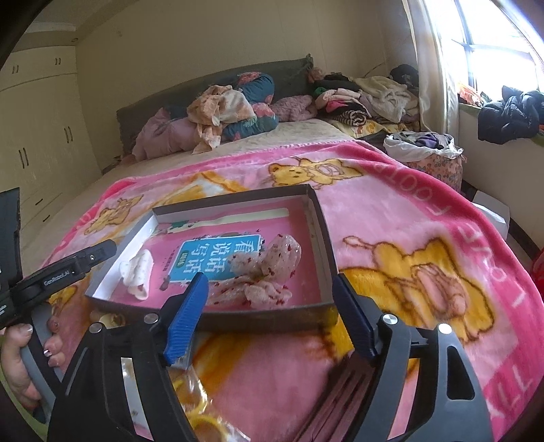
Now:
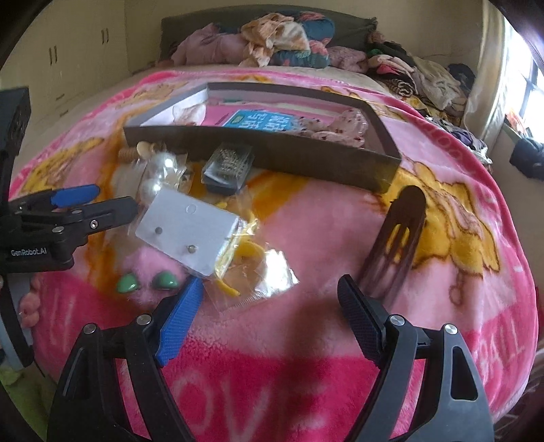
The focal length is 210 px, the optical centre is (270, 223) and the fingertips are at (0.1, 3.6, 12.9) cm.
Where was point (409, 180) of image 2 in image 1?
[368, 283]
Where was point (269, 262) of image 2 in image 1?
[224, 432]
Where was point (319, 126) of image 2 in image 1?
[252, 266]
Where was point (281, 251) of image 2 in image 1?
[233, 420]
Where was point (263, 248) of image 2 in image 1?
[216, 422]
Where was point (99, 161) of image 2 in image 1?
[78, 319]
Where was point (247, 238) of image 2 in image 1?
[200, 417]
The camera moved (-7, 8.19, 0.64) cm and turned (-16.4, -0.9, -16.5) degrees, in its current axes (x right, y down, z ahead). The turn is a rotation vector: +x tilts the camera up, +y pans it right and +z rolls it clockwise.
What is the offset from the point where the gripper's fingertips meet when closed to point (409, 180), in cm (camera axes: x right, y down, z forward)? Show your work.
In image 1: (368, 283)
Lens distortion: too large to triangulate
Depth ~ 19.9 cm
Right of the camera ~ 16.2 cm
Down from the camera ~ -5.0 cm
From the fingertips = (right, down, depth) - fingertips = (16.2, -5.0, 19.9) - (0.1, 3.6, 12.9) = (16.1, -8.6, 7.0) cm
Would closing now pinch that exact spot? no
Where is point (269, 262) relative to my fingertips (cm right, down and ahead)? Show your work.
In image 1: (224, 432)
Lens distortion: too large to triangulate
Depth ~ 12.2 cm
Right of the camera = (x - centre x) * depth / focal length = (269 - 270) * 12.2 / 210 = -0.1 cm
Down from the camera = (y - centre y) * depth / focal length = (262 - 223) * 12.2 / 210 = 2.3 cm
From the fingertips = (right, down, depth) - fingertips = (-0.1, 2.3, 12.2) - (0.1, 3.6, 12.9) = (-0.2, -1.3, -0.7) cm
Would closing now pinch that exact spot? maybe
